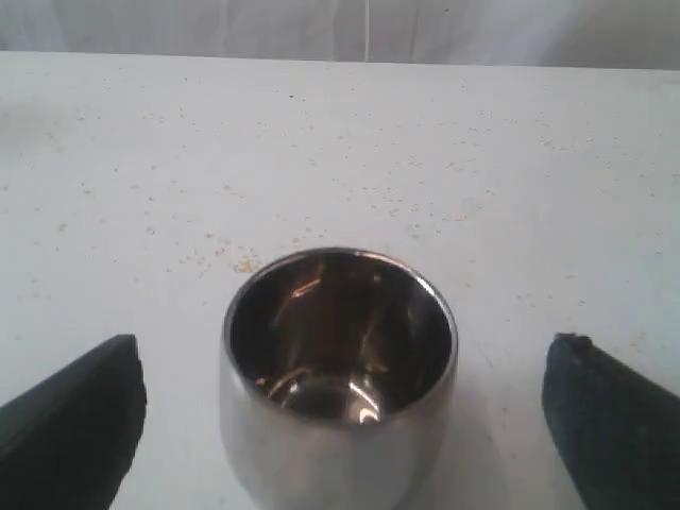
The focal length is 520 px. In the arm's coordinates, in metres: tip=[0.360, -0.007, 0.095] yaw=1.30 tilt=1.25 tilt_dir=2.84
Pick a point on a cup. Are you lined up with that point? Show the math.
Cup: at (340, 373)
Going straight down, the gripper lands at: (333, 433)
Gap right in the image ≈ 0.007 m
Gap up in the image ≈ 0.053 m
Image right, in the arm's axes = (cos(yaw), sin(yaw)) = (cos(1.30), sin(1.30)) = (0.267, 0.964)
Image up, in the arm's axes = (-sin(yaw), cos(yaw)) = (-0.964, 0.267)
Move = gap right × image right + gap up × image up = 0.007 × (0.267, 0.964) + 0.053 × (-0.964, 0.267) = (-0.049, 0.021) m
New position = tip + move = (0.360, -0.007) + (-0.049, 0.021) = (0.311, 0.014) m
Distance to move = √((-0.049)² + 0.021²) = 0.053 m
Lined up (within 0.02 m)? 0.053 ≥ 0.02, so no
